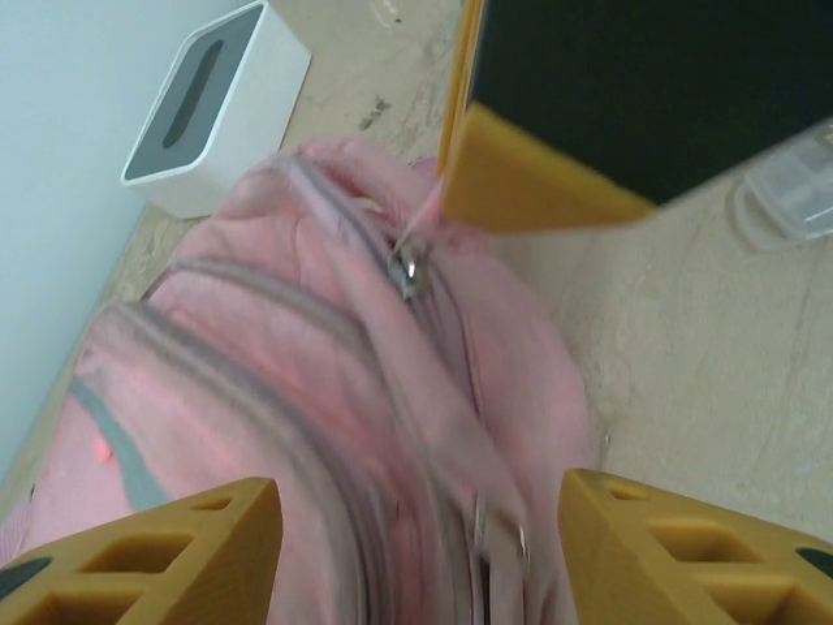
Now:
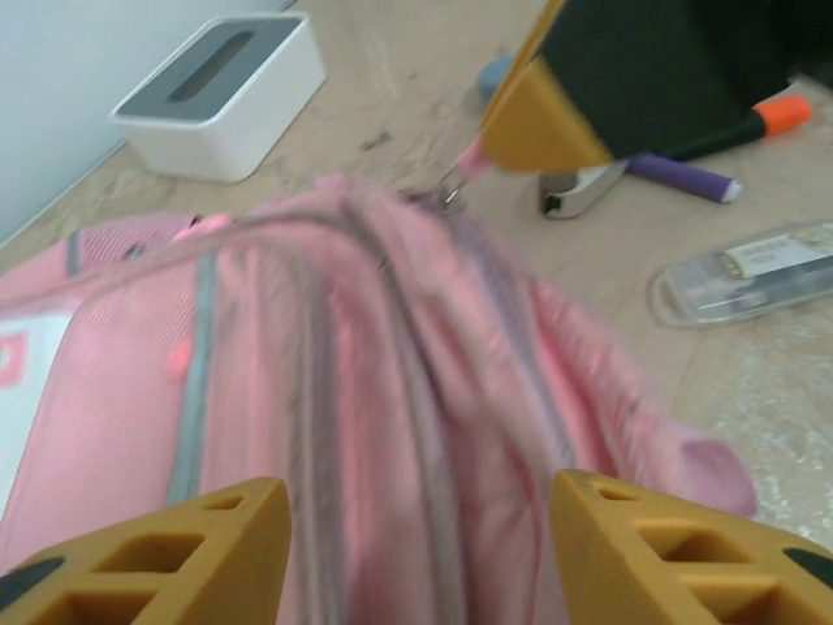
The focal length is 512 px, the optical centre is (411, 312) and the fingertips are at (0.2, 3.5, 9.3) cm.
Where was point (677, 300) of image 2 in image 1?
[771, 214]
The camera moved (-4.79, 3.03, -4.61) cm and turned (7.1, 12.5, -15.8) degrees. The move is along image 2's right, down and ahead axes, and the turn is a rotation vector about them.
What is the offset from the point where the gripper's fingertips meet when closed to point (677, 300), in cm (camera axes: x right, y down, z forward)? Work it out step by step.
Same point in image 1: (771, 214)
Lens distortion: small
Without the rotation = (771, 214) rotated by (-7.1, -12.5, 15.8) degrees = (627, 360)
Parallax in y = 360 - 300 = 60 px
Pixels from centre = 360 - 312 = 48 px
Depth = (focal length * move down - pixels from centre * move ahead) / parallax = (512 * 3.03 - 48 * (-4.61)) / 60 = (1551.36 - (-221.28)) / 60 = 1772.64 / 60 = 29.5 cm
Right of the camera = (x - centre x) * depth / focal length = (677 - 411) * 29.5 / 512 = 15.3 cm
Down from the camera = (y - centre y) * depth / focal length = (300 - 312) * 29.5 / 512 = -0.7 cm
Offset = (right, down, depth) - fingertips = (15.3, -0.7, 29.5) - (0.2, 3.5, 9.3) = (15.1, -4.2, 20.2) cm
Between the fingers? no
